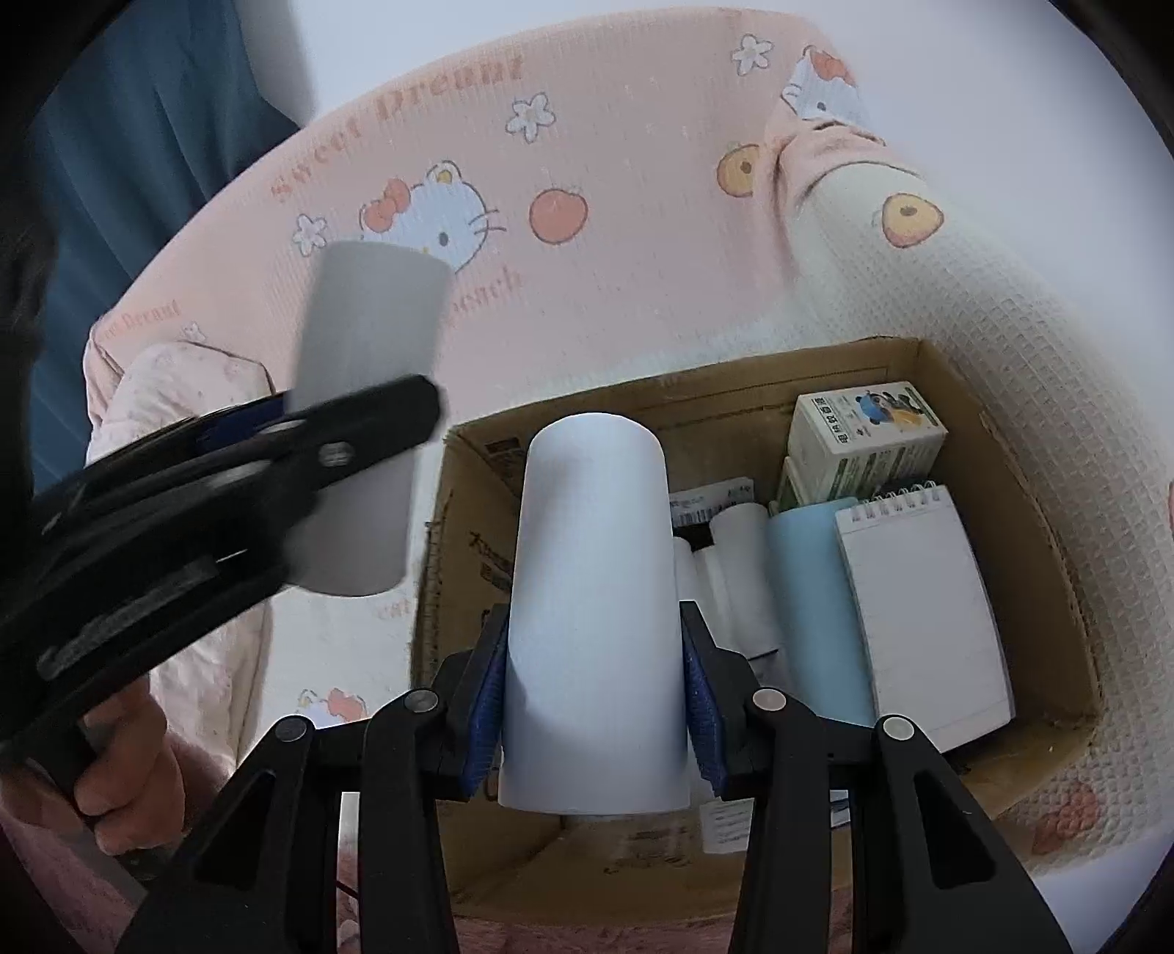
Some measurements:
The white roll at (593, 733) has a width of 4.0 cm.
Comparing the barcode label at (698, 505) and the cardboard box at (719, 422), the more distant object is the barcode label.
